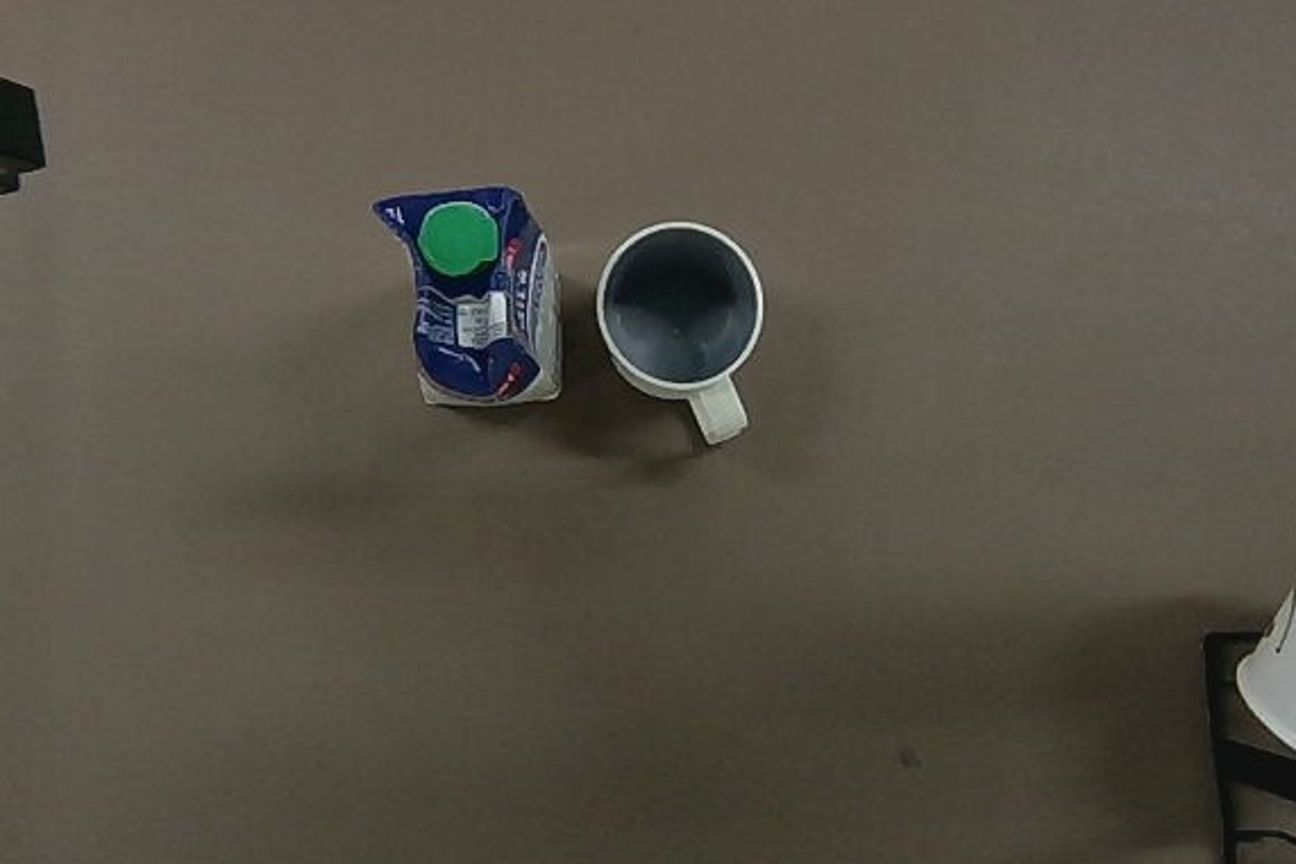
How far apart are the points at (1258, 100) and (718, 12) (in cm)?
30.8
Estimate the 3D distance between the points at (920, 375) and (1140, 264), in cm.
13.9
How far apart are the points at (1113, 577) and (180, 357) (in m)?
0.524
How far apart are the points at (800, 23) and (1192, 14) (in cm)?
22.2
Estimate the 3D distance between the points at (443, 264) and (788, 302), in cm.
24.7
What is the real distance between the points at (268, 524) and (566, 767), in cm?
20.8
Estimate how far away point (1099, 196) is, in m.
0.870
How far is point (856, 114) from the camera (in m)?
0.876
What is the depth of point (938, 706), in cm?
83.9
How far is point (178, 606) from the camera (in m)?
0.842
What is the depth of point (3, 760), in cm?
83.1
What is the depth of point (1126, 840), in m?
0.830
